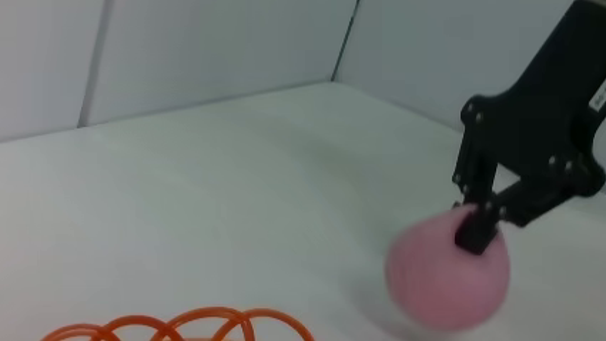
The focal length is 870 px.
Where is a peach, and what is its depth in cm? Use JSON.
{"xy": [439, 277], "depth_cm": 44.9}
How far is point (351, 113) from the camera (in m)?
0.86
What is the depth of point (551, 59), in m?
0.43
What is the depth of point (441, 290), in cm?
44.9
